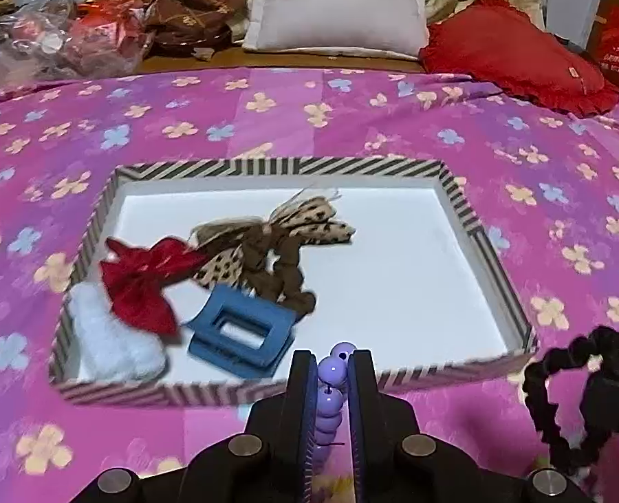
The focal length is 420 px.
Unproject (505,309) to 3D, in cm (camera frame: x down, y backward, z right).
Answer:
(4.6, -30.4, 15.3)

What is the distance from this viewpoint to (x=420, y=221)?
1.299 ft

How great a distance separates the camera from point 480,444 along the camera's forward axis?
244 millimetres

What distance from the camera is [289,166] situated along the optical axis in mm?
401

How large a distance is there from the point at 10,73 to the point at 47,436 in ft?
2.353

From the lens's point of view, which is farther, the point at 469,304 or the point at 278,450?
the point at 469,304

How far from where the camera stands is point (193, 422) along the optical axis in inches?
9.88

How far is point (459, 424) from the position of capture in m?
0.255

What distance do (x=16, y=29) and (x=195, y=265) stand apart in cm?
81.7

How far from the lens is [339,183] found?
418 millimetres

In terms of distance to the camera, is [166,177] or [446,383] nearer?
[446,383]

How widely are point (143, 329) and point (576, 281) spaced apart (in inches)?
15.00

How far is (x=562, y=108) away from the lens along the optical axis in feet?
2.099

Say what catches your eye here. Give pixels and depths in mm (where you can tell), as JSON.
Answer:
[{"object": "red cushion", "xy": [520, 63], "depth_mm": 679}, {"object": "purple bead bracelet", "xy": [331, 398]}, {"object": "brown spotted bow", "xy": [279, 239], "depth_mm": 335}, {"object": "red bow", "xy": [142, 280], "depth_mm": 286}]

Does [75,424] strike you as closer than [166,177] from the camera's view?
Yes

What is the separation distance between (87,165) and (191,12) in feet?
1.606

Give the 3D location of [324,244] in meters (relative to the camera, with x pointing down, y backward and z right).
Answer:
(-0.006, -0.367, 0.013)

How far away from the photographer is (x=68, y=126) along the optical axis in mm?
517
